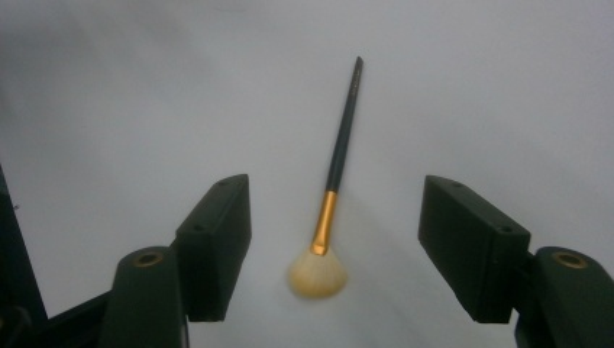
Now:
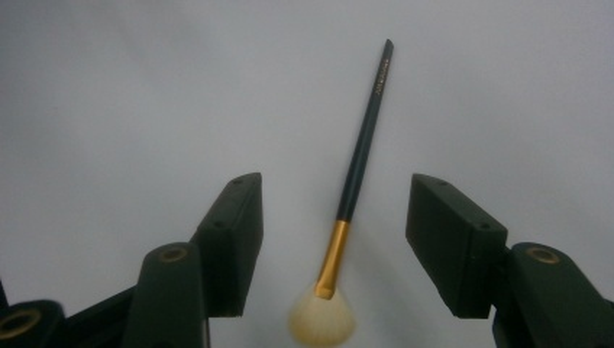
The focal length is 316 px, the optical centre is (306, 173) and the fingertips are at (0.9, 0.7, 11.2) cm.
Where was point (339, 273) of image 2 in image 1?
[331, 234]
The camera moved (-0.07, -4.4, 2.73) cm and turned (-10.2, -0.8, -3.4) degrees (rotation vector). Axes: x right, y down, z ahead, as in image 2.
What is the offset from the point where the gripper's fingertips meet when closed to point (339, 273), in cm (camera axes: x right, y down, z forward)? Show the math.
Same point in image 1: (331, 234)
Lens distortion: small
With the camera's turn undone = (331, 234) rotated by (10.2, 0.8, 3.4) degrees = (333, 179)
Shift in y = 179 - 273 = -94 px
Pixels from centre = 179 - 173 = 6 px
Depth = (focal length · move down - pixels from centre · move ahead) / shift = (316 · (-4.4) - 6 · 2.73) / (-94) = (-1390.4 - 16.38) / (-94) = -1406.78 / (-94) = 15.0 cm
Right of the camera = (x - centre x) · depth / focal length = (339 - 306) · 15.0 / 316 = 1.6 cm
Down from the camera = (y - centre y) · depth / focal length = (273 - 173) · 15.0 / 316 = 4.7 cm
Offset = (right, down, depth) - fingertips = (1.6, 4.7, 15.0) - (0.9, 0.7, 11.2) = (0.7, 4.0, 3.8) cm
Between the fingers? no
